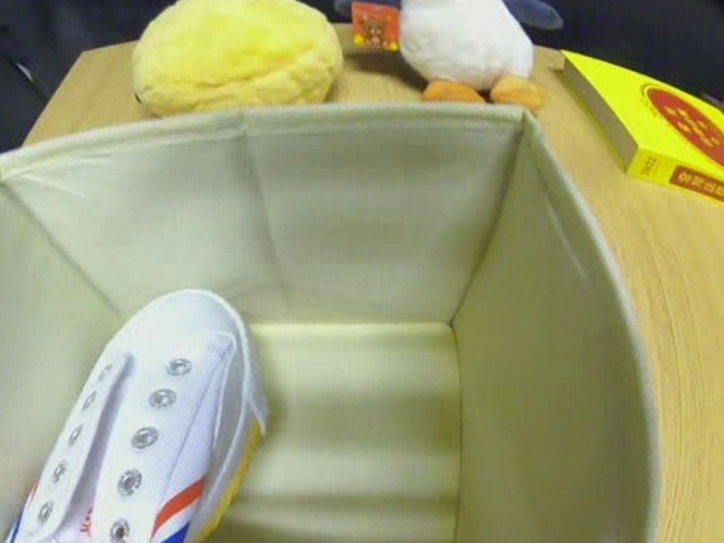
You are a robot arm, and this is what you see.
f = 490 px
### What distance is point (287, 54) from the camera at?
324 mm

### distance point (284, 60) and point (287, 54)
6 mm

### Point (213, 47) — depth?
309 mm

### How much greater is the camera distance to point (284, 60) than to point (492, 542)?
159 mm

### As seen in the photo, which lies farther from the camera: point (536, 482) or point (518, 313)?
point (518, 313)

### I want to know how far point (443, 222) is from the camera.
192 mm

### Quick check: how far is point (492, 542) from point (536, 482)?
45 mm

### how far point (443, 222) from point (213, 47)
233 mm

